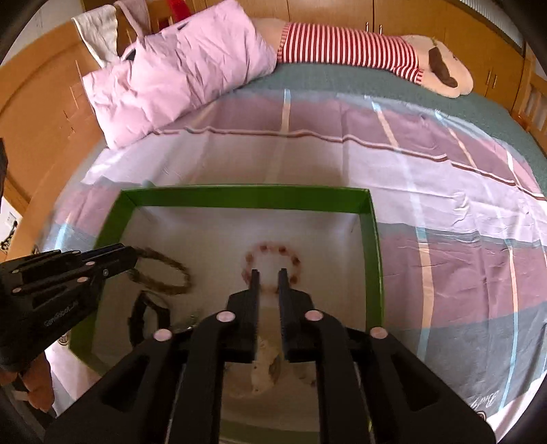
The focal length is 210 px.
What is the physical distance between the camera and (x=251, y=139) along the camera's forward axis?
343 mm

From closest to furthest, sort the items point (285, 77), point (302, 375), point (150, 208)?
point (302, 375), point (150, 208), point (285, 77)

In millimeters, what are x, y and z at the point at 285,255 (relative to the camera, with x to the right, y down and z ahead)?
(17, 34, 220)

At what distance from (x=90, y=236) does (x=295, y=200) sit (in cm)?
36.0

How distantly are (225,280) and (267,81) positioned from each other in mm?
553

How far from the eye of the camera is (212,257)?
9.04 inches

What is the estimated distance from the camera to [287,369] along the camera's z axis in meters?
0.156

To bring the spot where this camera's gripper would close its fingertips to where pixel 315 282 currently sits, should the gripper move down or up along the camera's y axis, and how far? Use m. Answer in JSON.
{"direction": "down", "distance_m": 0.023}

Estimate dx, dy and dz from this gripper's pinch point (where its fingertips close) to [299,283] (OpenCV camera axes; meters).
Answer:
(0.028, 0.025, 0.073)

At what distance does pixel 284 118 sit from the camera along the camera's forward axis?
0.370m

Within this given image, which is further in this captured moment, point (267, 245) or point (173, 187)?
point (267, 245)

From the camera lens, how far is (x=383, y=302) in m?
0.118

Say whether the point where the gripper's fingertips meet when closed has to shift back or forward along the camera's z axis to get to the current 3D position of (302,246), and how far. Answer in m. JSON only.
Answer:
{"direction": "forward", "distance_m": 0.094}

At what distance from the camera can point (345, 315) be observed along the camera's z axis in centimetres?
17.7

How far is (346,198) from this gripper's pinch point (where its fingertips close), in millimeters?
102

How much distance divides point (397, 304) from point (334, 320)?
151mm

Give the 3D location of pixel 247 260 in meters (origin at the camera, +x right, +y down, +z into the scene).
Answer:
(-0.024, 0.040, 0.223)

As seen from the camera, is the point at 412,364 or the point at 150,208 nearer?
the point at 412,364

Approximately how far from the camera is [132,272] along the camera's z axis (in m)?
0.227

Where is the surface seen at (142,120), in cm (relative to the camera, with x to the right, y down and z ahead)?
(-29.7, -23.8, 38.3)

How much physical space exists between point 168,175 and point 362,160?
31.4 centimetres

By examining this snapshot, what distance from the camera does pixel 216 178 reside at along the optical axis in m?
0.301

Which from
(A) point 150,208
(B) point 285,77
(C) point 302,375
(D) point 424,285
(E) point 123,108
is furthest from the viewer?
(B) point 285,77

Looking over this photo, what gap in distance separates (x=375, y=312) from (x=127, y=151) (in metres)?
0.536

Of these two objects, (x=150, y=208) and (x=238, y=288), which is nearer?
(x=238, y=288)

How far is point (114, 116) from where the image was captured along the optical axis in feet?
1.182

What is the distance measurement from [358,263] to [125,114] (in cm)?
55.5
